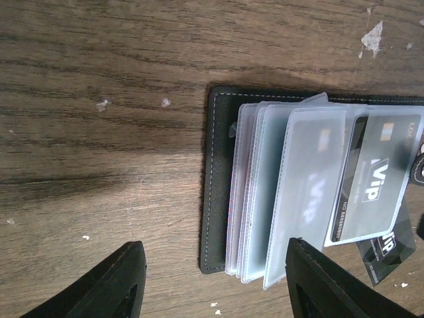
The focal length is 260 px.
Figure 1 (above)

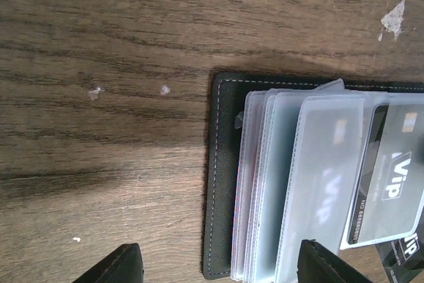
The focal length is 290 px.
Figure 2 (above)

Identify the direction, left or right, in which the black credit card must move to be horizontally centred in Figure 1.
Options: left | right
left

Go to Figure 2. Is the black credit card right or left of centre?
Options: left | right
right

